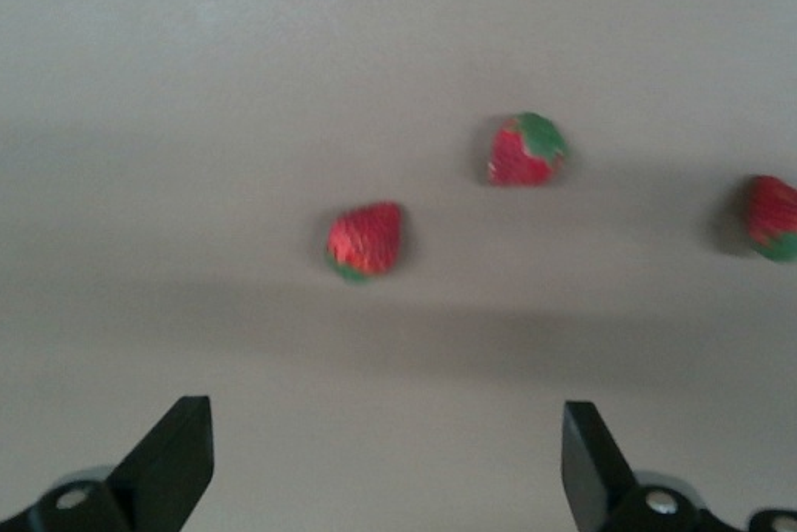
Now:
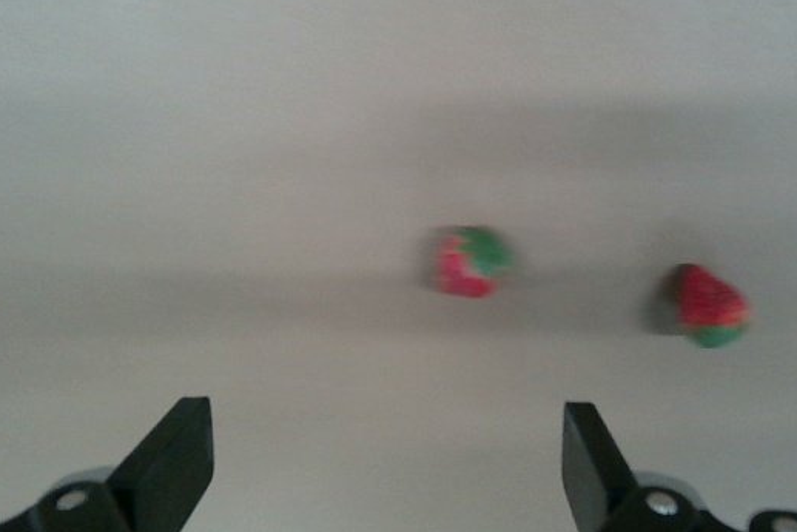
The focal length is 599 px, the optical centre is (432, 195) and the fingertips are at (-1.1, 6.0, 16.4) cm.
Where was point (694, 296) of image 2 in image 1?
[767, 205]
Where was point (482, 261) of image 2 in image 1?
[542, 140]
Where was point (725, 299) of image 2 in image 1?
out of view
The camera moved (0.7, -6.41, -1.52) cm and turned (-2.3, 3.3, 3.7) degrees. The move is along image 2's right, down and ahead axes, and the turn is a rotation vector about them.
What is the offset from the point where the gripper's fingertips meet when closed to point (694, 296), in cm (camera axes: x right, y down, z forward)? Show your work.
In image 1: (767, 205)
Lens distortion: small
With the camera's turn undone = (767, 205) rotated by (2.3, -3.3, -3.7) degrees = (723, 161)
Parallax in y = 161 - 296 = -135 px
Pixels from centre = 161 - 195 = -34 px
Depth = (focal length × move down - pixels from centre × move ahead) / parallax = (599 × (-6.41) - (-34) × (-1.52)) / (-135) = (-3839.59 - 51.68) / (-135) = -3891.27 / (-135) = 28.8 cm
Right of the camera = (x - centre x) × depth / focal length = (694 - 432) × 28.8 / 599 = 12.6 cm
Down from the camera = (y - centre y) × depth / focal length = (296 - 195) × 28.8 / 599 = 4.9 cm
From the fingertips = (right, down, depth) - fingertips = (12.6, 4.9, 28.8) - (-1.1, 6.0, 16.4) = (13.7, -1.1, 12.4) cm
Between the fingers? no
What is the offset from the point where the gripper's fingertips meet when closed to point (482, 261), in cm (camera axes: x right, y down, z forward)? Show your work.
In image 1: (542, 140)
Lens distortion: small
With the camera's turn undone = (542, 140) rotated by (2.3, -3.3, -3.7) degrees = (503, 110)
Parallax in y = 110 - 261 = -151 px
Pixels from centre = 110 - 195 = -85 px
Depth = (focal length × move down - pixels from centre × move ahead) / parallax = (599 × (-6.41) - (-85) × (-1.52)) / (-151) = (-3839.59 - 129.2) / (-151) = -3968.79 / (-151) = 26.3 cm
Right of the camera = (x - centre x) × depth / focal length = (482 - 432) × 26.3 / 599 = 2.2 cm
Down from the camera = (y - centre y) × depth / focal length = (261 - 195) × 26.3 / 599 = 2.9 cm
From the fingertips = (right, down, depth) - fingertips = (2.2, 2.9, 26.3) - (-1.1, 6.0, 16.4) = (3.3, -3.1, 9.9) cm
Between the fingers? no
